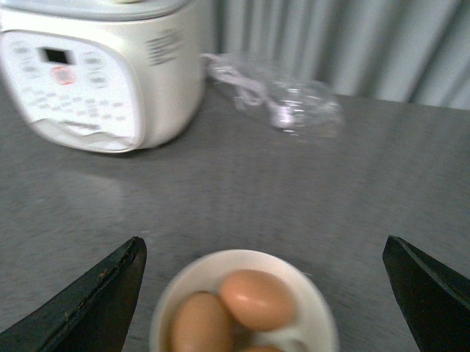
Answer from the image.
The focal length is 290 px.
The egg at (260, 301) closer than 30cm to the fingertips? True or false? true
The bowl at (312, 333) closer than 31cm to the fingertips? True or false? true
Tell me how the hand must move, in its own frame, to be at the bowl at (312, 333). right 4.6cm, then down 12.6cm, then forward 4.7cm
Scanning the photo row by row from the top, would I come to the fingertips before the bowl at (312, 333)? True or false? true
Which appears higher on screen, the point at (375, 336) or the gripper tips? the gripper tips
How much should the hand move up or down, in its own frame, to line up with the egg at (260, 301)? down 10.9cm
